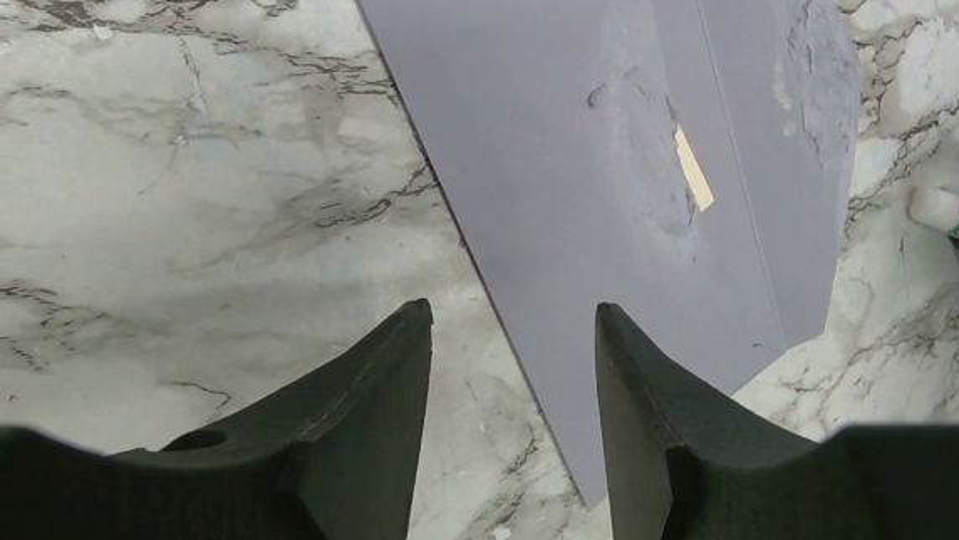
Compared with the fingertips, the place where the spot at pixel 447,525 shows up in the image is lower.
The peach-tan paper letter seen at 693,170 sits 119 millimeters from the gripper's fingertips.
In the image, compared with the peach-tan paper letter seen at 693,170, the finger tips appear lower.
